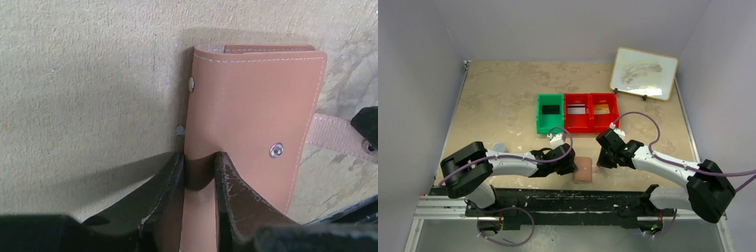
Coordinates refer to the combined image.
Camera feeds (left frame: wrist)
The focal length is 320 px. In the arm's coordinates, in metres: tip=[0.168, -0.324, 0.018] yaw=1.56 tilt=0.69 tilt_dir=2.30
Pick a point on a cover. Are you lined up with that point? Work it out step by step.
Cover: pixel (254, 119)
Spot straight below the gripper: (200, 159)
Gap right in the picture ≈ 0.026 m
Gap up in the picture ≈ 0.016 m
Picture right, in the arm's axes = (cos(yaw), sin(yaw)) = (cos(1.56), sin(1.56)) = (0.011, 1.000)
Picture up, in the arm's axes = (-sin(yaw), cos(yaw)) = (-1.000, 0.011)
Move = gap right * picture right + gap up * picture up = 0.026 * (0.011, 1.000) + 0.016 * (-1.000, 0.011) = (-0.016, 0.026) m
New position = tip + move = (0.168, -0.324) + (-0.016, 0.026) = (0.152, -0.298) m
Distance to move = sqrt((-0.016)^2 + 0.026^2) = 0.031 m
Lined up (within 0.02 m)? 0.031 >= 0.02, so no
